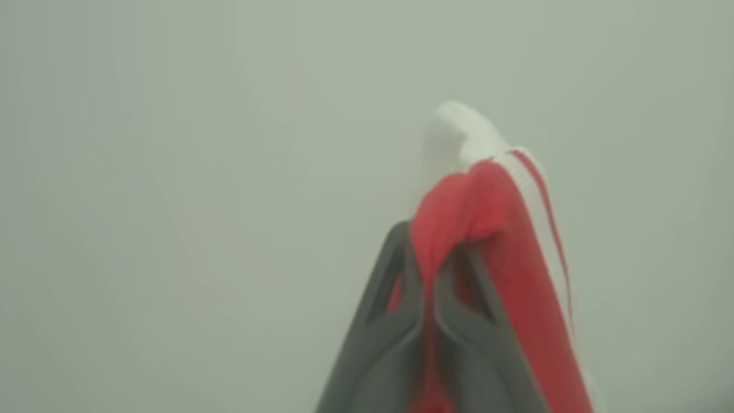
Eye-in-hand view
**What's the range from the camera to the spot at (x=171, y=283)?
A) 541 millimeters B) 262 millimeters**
A) 541 millimeters

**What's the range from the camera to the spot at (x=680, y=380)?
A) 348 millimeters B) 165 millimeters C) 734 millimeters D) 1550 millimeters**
C) 734 millimeters

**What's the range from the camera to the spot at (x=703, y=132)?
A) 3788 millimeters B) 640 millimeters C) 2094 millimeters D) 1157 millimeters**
B) 640 millimeters

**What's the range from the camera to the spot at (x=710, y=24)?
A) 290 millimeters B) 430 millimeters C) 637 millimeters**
C) 637 millimeters

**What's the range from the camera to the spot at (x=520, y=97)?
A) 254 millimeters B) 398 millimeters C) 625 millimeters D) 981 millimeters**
C) 625 millimeters

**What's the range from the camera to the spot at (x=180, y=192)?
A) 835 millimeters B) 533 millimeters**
B) 533 millimeters

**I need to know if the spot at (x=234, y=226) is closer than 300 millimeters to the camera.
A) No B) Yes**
A) No

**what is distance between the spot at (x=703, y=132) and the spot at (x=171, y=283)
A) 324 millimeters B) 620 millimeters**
B) 620 millimeters

